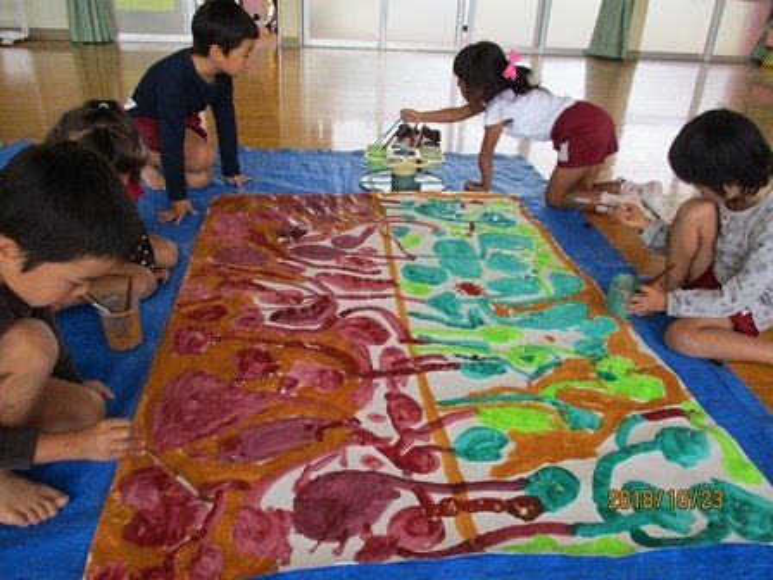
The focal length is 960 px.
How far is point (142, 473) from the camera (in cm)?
176.4
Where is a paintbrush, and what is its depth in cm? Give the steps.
Position in the image: (175, 475)
Endpoints: (142, 446), (209, 504)
Apparent size = sqrt((209 - 142)^2 + (504 - 446)^2) = 89 px
Physical size: about 16.0 cm
Distance from the camera = focal length * physical size / apparent size = 960 * 16.0 / 89 = 172.6 cm
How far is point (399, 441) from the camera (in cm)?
184.4
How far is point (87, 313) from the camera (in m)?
2.19
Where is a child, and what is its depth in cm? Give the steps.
Position in the image: (528, 121)
Endpoints: (454, 73), (599, 170)
Apparent size = sqrt((599 - 454)^2 + (170 - 73)^2) = 174 px
Physical size: about 50.5 cm
Distance from the camera = focal length * physical size / apparent size = 960 * 50.5 / 174 = 278.6 cm
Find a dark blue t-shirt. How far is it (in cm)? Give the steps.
Position in the image: (180, 104)
Endpoints: (169, 56), (187, 197)
Apparent size = sqrt((187 - 169)^2 + (197 - 56)^2) = 142 px
Physical size: about 38.3 cm
Distance from the camera = focal length * physical size / apparent size = 960 * 38.3 / 142 = 258.9 cm
